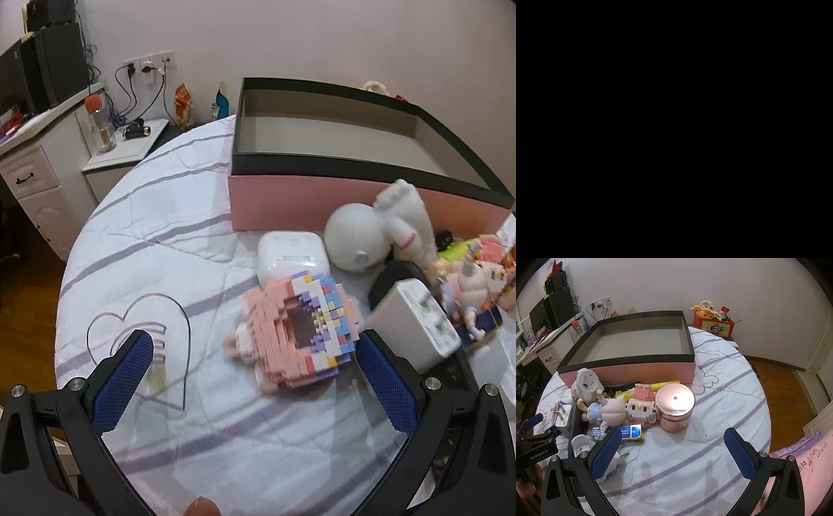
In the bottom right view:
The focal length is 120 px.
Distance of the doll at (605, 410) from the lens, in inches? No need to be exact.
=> 6 inches
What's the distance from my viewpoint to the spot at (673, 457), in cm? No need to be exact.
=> 14 centimeters
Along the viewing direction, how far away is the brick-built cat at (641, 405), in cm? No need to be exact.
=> 15 centimeters
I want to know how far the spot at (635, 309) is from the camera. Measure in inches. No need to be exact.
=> 36 inches
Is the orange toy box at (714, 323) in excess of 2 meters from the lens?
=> No
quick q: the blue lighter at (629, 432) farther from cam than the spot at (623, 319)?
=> No
